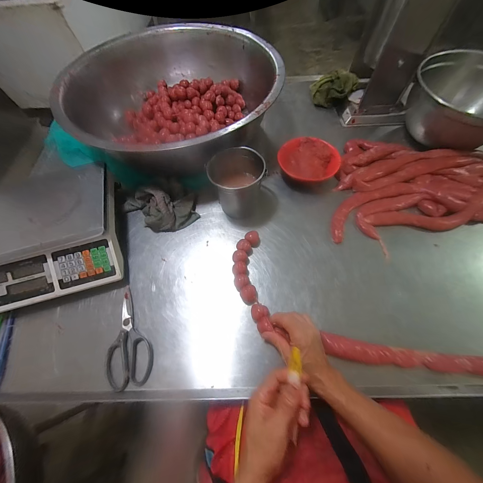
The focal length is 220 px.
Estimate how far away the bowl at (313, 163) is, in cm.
62.4
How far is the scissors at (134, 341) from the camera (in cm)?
46.4
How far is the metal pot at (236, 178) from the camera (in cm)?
55.3
